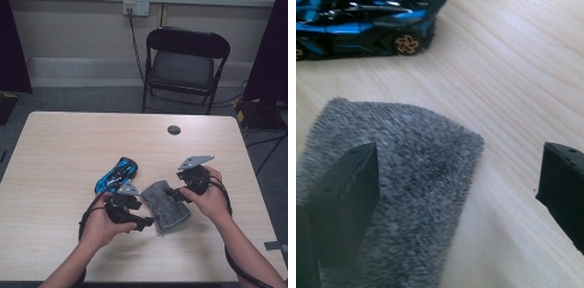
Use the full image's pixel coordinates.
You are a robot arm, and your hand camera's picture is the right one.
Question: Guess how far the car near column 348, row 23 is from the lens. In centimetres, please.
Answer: 18.3 centimetres or so.

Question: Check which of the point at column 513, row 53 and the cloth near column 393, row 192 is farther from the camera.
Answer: My answer is the point at column 513, row 53.

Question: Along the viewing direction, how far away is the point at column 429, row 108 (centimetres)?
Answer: 17.6 centimetres from the camera.

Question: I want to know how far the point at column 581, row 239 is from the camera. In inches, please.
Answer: Estimated at 3.0 inches.

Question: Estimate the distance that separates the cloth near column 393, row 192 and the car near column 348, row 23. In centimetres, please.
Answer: Roughly 12.9 centimetres.

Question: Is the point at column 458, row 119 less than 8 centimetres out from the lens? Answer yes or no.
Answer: No.

